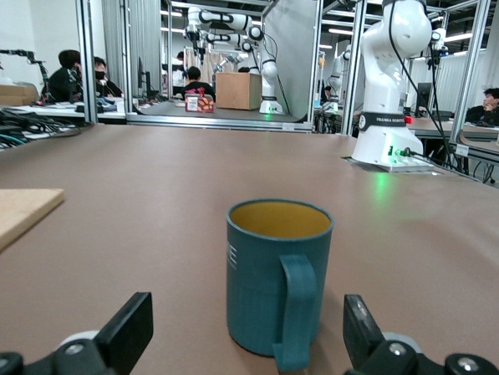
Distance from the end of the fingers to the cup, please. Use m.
It measures 0.053 m.
